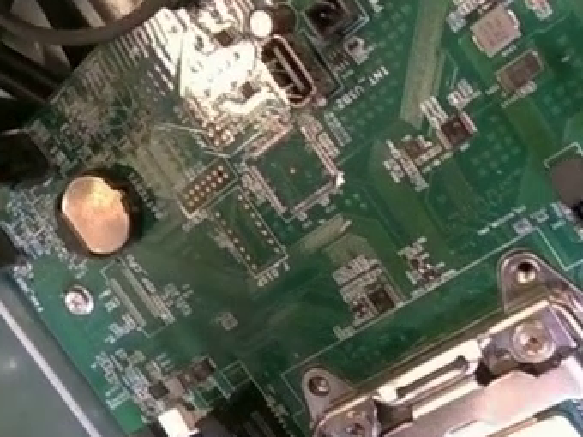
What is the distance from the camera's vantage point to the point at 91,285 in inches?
7.26

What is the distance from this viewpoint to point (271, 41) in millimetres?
138

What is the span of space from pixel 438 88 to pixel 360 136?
0.02 metres

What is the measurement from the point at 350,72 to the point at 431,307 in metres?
0.06

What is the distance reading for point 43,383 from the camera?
186mm

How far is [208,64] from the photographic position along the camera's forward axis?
0.16m

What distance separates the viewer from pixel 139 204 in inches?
6.74

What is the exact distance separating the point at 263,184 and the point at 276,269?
21mm

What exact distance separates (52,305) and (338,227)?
3.52 inches

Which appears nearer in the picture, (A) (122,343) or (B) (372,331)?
(B) (372,331)

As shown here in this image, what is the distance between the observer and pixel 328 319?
0.16 m

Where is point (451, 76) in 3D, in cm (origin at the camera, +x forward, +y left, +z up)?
(14.0, -3.3, 2.9)

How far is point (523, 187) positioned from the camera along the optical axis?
139 mm

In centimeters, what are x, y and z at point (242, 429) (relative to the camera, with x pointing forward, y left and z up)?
(17.0, 1.3, -5.5)

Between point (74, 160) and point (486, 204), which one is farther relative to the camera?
point (74, 160)

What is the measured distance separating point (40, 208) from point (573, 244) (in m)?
0.13

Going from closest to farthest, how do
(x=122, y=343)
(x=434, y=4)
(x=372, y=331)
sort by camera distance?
(x=434, y=4) < (x=372, y=331) < (x=122, y=343)

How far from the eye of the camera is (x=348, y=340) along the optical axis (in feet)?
0.53

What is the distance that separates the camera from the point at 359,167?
151 millimetres

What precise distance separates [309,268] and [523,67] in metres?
0.06

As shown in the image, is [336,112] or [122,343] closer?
[336,112]

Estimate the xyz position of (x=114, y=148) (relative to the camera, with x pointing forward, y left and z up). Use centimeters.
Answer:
(17.2, 4.4, 1.7)

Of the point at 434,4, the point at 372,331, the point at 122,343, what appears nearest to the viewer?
the point at 434,4
